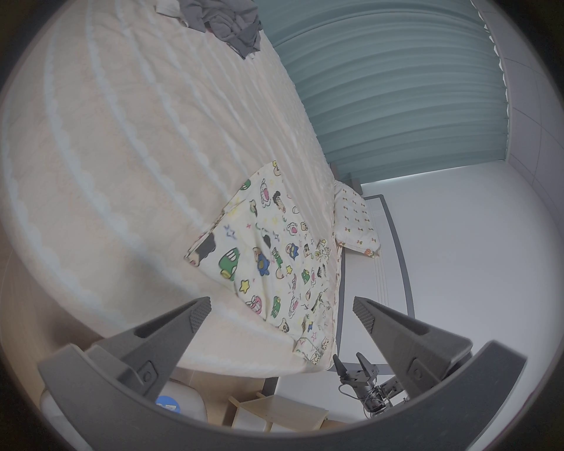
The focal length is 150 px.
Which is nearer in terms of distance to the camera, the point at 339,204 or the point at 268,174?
the point at 268,174

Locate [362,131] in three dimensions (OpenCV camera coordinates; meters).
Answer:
(0.799, -0.924, 1.234)

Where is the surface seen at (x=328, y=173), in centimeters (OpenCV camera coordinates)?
(37.9, -41.7, 114.9)

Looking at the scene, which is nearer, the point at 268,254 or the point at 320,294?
the point at 268,254

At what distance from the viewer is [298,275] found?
435 millimetres

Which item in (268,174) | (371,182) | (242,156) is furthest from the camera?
(371,182)

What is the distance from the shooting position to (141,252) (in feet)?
0.417

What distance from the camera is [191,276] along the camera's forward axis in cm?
17.5

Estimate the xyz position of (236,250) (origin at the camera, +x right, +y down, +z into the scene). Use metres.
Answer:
(-0.061, 0.034, 0.209)

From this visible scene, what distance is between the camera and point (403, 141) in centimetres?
115.7

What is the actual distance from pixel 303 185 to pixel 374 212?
3.366 feet

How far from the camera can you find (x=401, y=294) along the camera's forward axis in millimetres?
726

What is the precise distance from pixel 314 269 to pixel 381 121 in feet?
4.977

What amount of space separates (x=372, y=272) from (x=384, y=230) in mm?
390

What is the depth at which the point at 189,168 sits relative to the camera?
194 millimetres

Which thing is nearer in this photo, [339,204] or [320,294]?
[320,294]

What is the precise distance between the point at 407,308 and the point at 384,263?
0.346 m

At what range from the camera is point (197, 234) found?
0.632 feet

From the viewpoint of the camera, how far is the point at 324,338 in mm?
401

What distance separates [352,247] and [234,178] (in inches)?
36.91

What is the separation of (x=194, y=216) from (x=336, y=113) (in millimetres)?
1570

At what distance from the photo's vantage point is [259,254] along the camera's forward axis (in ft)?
0.846

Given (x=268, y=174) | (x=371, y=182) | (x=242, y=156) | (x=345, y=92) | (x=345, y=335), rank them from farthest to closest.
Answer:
1. (x=371, y=182)
2. (x=345, y=92)
3. (x=345, y=335)
4. (x=268, y=174)
5. (x=242, y=156)
